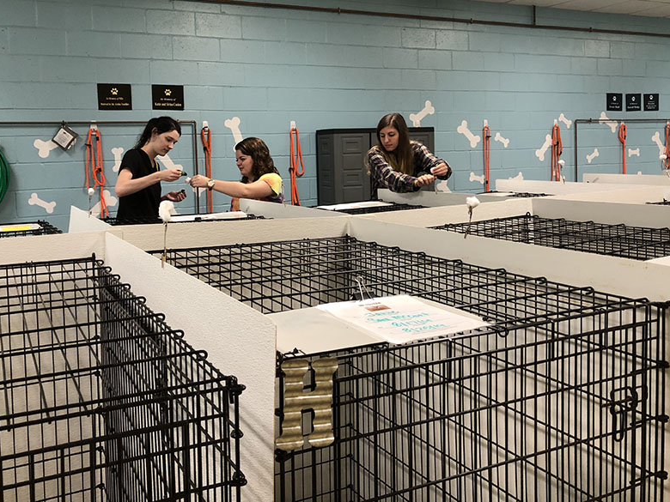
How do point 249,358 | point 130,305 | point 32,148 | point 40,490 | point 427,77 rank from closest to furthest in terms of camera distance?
point 249,358, point 130,305, point 40,490, point 32,148, point 427,77

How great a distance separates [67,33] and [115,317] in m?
3.87

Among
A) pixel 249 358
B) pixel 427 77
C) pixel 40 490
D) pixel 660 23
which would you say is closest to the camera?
pixel 249 358

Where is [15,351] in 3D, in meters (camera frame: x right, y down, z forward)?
(-0.75, 0.23, 1.61)

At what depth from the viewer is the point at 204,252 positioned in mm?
2477

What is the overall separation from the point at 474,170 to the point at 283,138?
81.1 inches

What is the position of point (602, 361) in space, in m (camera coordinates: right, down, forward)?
(0.59, 0.25, 1.52)

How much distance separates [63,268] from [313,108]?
3.90 meters

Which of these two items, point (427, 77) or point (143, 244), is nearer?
point (143, 244)

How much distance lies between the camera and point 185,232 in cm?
247

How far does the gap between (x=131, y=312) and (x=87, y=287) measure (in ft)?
2.44

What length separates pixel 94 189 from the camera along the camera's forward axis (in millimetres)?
5237

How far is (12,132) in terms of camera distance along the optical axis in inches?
196

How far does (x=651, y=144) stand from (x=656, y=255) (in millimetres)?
6576

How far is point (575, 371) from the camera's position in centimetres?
141

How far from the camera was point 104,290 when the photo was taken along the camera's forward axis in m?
2.19

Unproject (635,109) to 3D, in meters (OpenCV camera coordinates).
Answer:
(3.39, -1.60, 7.76)

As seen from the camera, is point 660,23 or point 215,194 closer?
point 215,194

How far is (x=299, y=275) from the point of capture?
2039 mm

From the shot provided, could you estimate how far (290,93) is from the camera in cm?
588

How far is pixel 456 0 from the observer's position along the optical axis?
6534 mm

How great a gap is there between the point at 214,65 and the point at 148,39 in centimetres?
55

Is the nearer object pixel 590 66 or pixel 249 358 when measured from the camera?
pixel 249 358
